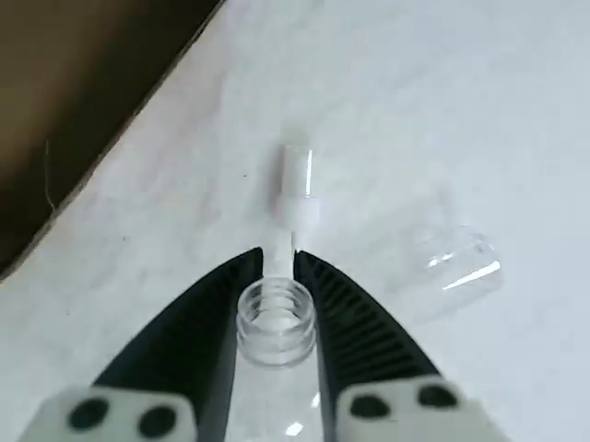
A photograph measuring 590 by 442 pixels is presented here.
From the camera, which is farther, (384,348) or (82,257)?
(82,257)

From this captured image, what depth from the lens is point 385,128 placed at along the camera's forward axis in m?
0.218

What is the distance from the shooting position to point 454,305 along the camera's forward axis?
0.809 ft

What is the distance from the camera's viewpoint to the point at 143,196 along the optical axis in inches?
7.66

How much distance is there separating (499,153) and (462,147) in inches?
0.95

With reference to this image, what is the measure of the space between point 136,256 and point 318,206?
92mm

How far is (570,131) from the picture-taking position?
0.810 ft

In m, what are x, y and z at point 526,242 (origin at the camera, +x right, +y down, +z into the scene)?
(0.135, 0.013, 0.253)

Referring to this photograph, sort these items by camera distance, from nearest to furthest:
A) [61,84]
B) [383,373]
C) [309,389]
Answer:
[383,373], [61,84], [309,389]

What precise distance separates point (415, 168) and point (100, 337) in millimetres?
181

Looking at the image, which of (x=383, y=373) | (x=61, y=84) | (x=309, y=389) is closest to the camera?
(x=383, y=373)

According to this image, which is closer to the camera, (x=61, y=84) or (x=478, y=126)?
(x=61, y=84)

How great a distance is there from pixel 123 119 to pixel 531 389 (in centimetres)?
29.0

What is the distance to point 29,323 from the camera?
192mm

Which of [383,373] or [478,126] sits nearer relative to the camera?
[383,373]

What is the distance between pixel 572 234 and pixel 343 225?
0.498 ft

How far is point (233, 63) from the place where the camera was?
0.634 ft

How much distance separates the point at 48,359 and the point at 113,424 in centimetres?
15.5

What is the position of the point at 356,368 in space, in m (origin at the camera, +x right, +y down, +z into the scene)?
(0.012, 0.033, 0.092)

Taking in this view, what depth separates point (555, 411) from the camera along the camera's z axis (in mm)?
281

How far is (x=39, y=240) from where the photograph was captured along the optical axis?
0.187 m

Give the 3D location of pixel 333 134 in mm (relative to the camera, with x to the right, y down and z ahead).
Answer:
(15, -44, 211)

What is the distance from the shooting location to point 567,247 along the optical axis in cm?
26.1
